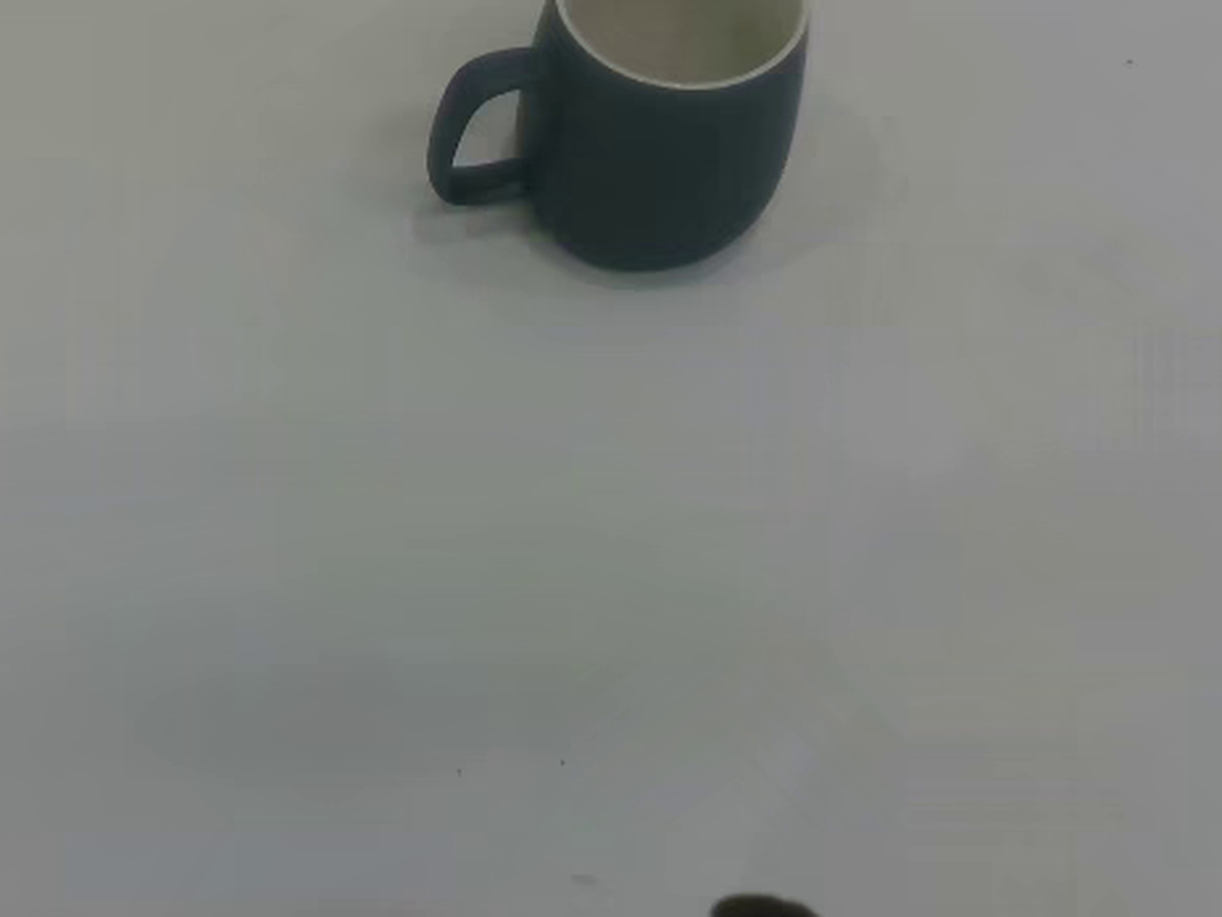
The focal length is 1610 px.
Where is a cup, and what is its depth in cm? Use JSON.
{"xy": [667, 122], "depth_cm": 49.8}
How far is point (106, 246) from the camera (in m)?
0.573
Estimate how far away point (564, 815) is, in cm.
49.2
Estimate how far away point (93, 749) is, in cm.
49.5
